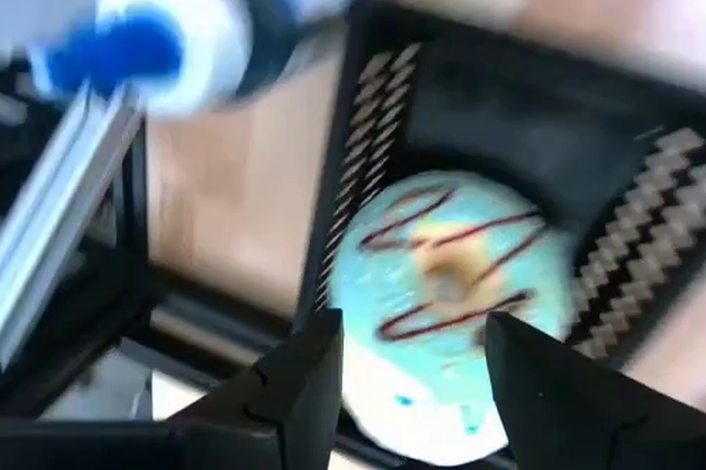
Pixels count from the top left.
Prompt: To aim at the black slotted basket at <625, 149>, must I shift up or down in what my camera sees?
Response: up

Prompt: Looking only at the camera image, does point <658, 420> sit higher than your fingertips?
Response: No

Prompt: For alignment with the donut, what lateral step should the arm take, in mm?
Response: right by 15

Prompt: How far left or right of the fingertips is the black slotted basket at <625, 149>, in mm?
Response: right by 79

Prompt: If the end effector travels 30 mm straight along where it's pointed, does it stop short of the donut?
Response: Yes

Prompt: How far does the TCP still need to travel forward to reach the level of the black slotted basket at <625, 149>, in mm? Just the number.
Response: 70

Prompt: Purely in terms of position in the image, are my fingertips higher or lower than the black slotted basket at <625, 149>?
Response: Lower

